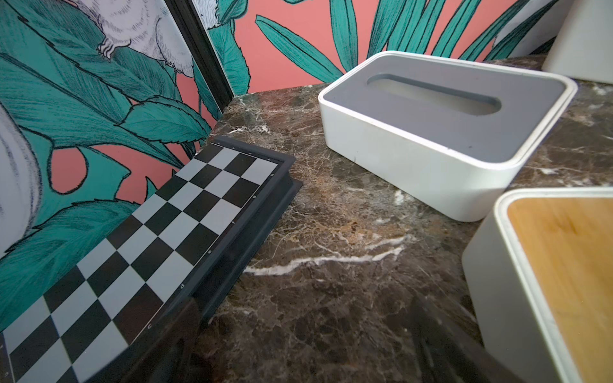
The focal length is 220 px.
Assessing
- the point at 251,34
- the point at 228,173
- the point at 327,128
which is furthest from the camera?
the point at 251,34

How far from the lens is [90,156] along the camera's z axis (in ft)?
0.81

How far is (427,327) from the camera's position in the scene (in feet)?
0.28

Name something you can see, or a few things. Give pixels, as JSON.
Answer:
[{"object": "bamboo box", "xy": [558, 272]}]

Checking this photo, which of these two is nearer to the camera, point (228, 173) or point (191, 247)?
point (191, 247)

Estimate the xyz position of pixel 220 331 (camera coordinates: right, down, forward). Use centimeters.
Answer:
(-6.6, 10.0, 16.7)

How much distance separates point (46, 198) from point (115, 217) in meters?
0.07

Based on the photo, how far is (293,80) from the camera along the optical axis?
0.42 metres

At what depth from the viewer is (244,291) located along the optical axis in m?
0.18

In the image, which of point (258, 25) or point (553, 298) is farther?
point (258, 25)

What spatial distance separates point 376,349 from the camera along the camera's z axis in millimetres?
142

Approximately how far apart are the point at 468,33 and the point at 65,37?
53.0cm

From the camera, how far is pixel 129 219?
21.0 centimetres

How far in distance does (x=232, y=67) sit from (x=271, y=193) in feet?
1.15

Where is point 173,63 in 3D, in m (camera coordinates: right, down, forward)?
(-0.229, -0.206, 0.359)

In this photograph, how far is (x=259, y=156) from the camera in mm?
231

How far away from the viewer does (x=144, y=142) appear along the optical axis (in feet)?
1.02
